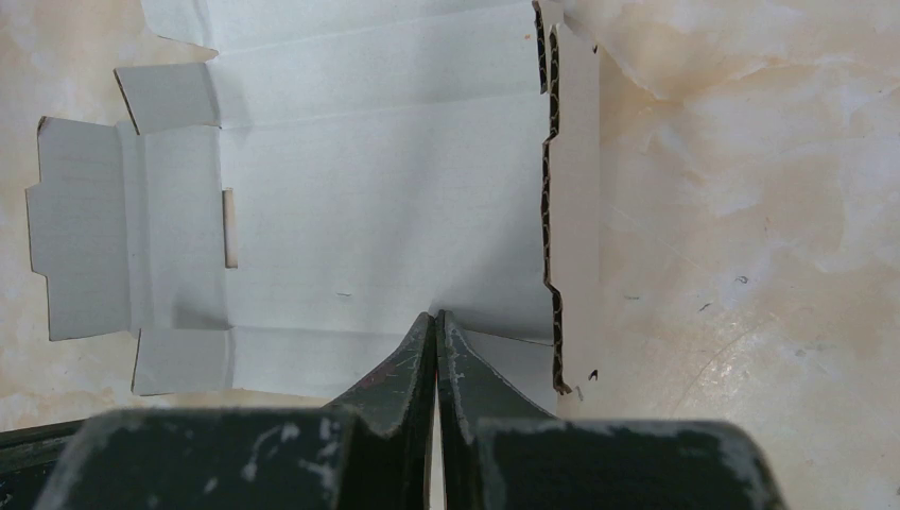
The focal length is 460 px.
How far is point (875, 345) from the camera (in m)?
0.115
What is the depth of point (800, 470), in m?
0.122
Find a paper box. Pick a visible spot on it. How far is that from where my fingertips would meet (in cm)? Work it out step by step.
Where the fingertips would meet: pixel (438, 321), depth: about 14.9 cm
Paper box: pixel (308, 202), depth: about 15.5 cm
Ahead = object depth - fingertip depth = 15.5 - 14.9 = 0.6 cm
Right of the fingertips: about -4.4 cm
Down from the fingertips: about -3.9 cm
Distance = sqrt(ahead^2 + right^2 + down^2) = sqrt(0.6^2 + (-4.4)^2 + (-3.9)^2) = 5.9 cm
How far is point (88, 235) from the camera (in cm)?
14.8
